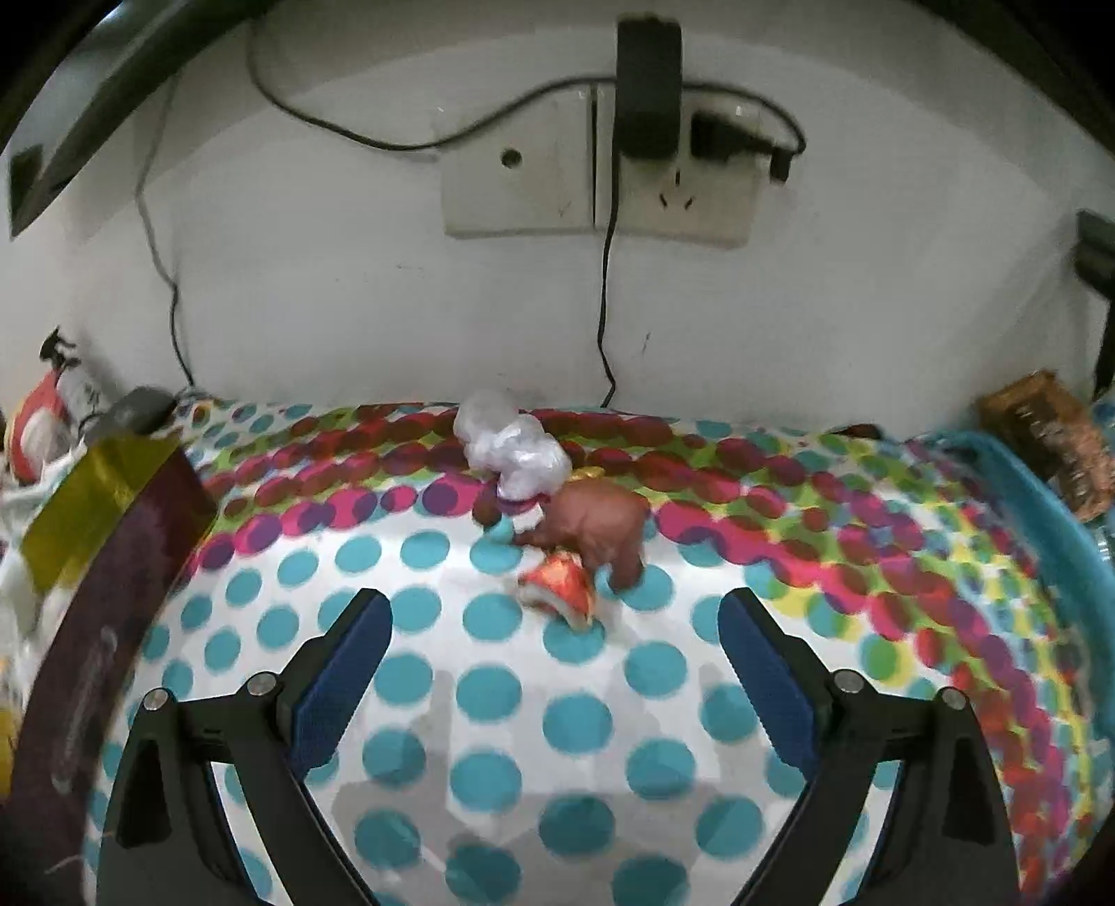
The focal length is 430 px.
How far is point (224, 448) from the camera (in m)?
0.259
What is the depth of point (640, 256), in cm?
21.1
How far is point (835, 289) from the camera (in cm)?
19.9
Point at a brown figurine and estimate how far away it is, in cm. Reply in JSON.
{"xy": [594, 517], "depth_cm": 15.9}
